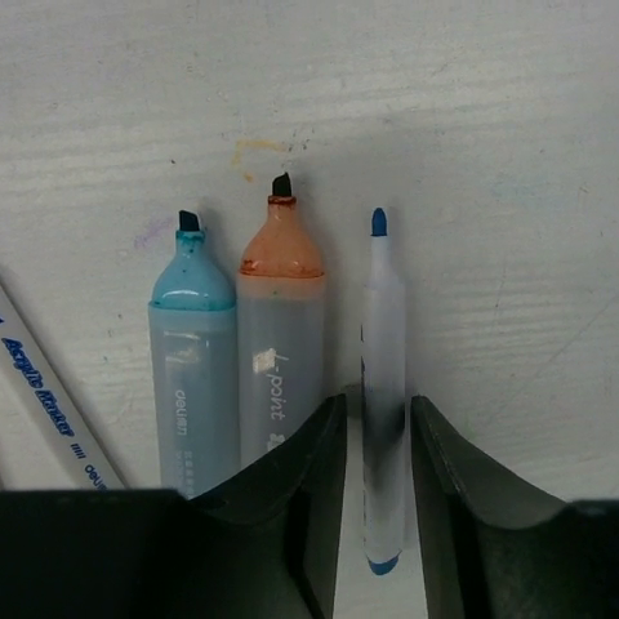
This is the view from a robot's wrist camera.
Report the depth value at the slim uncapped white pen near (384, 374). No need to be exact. 14cm
